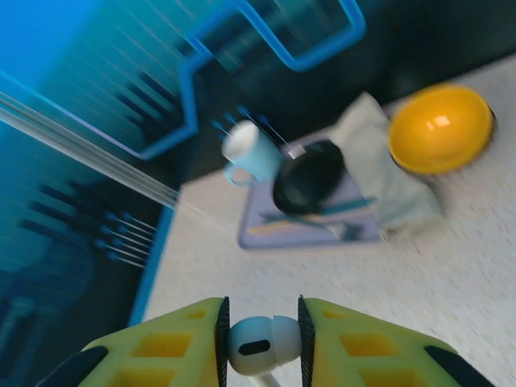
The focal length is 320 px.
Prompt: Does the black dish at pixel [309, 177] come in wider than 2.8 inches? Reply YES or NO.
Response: YES

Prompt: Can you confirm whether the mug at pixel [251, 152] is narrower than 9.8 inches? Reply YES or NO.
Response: YES

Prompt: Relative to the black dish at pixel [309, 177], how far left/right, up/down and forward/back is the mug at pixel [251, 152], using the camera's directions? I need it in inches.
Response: 4.0 inches left / 1.8 inches up / 0.4 inches forward

